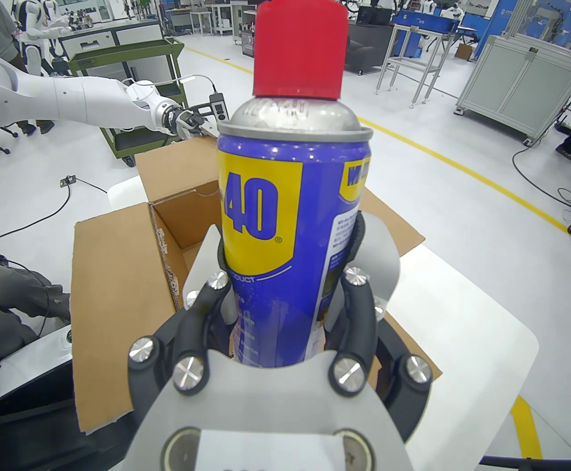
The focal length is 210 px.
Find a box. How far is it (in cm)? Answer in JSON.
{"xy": [134, 257], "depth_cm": 30.4}
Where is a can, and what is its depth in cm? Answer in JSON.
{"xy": [294, 161], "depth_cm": 6.7}
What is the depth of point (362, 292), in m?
0.078
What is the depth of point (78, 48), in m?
1.227
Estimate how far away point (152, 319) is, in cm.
25.2
